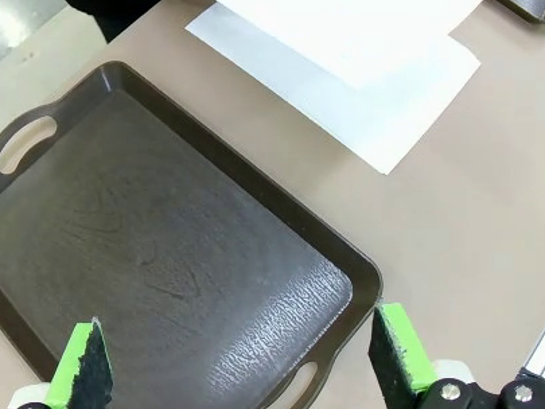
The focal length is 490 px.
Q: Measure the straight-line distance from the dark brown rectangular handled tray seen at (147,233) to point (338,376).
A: 23.0 centimetres or so.
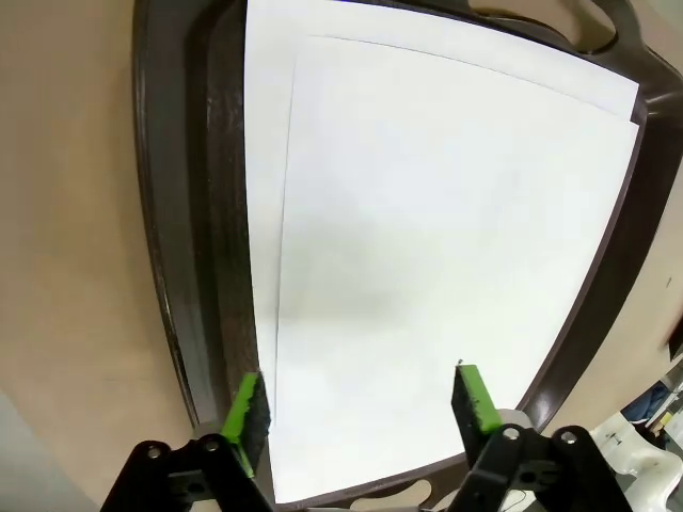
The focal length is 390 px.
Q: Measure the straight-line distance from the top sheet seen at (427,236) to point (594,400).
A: 47.5 centimetres or so.
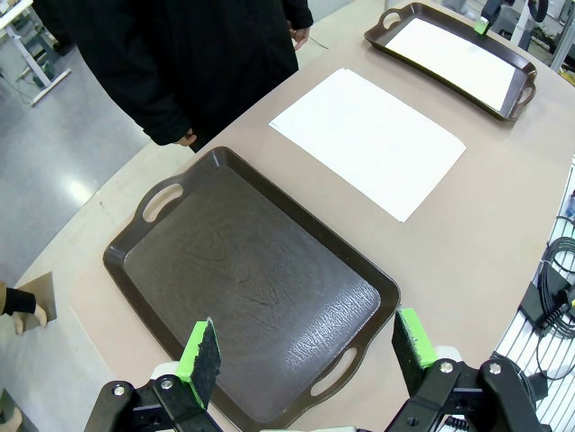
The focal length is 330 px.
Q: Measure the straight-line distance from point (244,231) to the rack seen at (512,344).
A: 56.8 centimetres or so.
